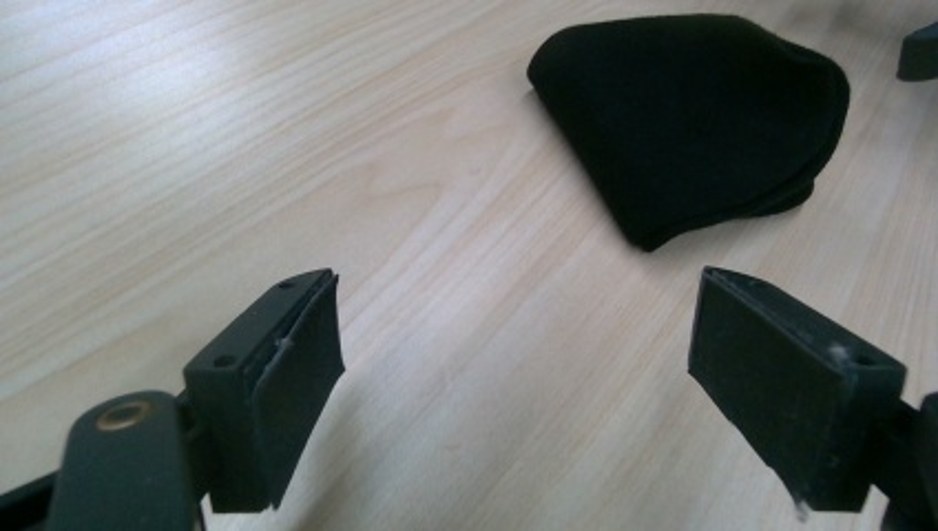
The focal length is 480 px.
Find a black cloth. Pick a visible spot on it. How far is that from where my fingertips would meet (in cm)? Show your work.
Where the fingertips would meet: at (510, 297), depth ≈ 11.4 cm
Black cloth: at (695, 105), depth ≈ 17.1 cm
Ahead = object depth − fingertip depth = 17.1 − 11.4 = 5.7 cm
Right of the fingertips ≈ 7.1 cm
Down from the fingertips ≈ -6.5 cm
Total distance = √(ahead² + right² + down²) = √(5.7² + 7.1² + (-6.5)²) = 11.2 cm
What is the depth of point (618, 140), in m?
0.167
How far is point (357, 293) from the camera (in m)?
0.141
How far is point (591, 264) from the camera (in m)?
0.158
